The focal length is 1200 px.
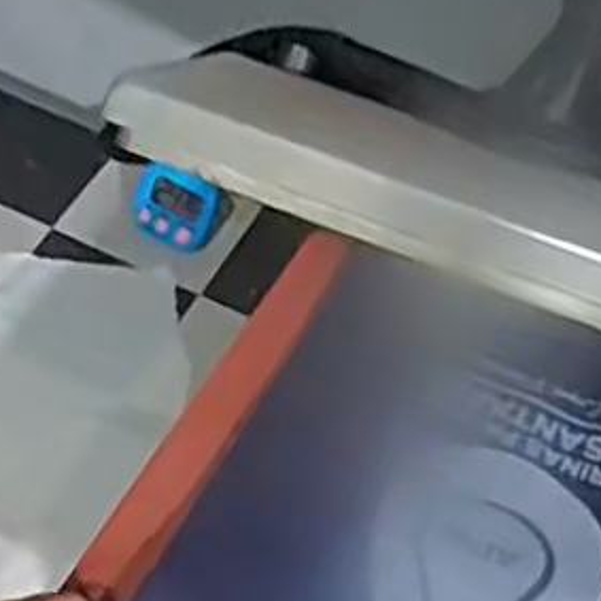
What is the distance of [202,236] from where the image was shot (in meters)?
1.010

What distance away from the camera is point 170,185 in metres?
1.010

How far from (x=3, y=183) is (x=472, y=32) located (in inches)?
16.54

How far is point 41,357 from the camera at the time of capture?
0.908 metres

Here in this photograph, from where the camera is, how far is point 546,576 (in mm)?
655

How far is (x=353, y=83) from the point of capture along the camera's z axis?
0.453 meters

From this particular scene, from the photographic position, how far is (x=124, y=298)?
0.964 m

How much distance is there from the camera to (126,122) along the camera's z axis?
1.403ft

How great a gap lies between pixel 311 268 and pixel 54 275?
0.886 ft

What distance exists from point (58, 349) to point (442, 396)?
0.319 metres

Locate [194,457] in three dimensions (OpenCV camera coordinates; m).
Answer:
(-0.062, 0.092, 0.700)

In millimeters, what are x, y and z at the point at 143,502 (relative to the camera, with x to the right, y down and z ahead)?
(-90, 115, 676)

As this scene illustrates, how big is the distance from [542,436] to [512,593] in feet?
0.390

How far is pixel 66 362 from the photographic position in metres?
0.910

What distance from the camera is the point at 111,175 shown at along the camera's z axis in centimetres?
106.5

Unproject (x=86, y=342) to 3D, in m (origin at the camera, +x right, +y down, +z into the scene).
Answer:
(-0.167, 0.033, 0.927)

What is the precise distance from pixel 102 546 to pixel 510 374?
28.2cm

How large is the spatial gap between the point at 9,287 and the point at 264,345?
294mm
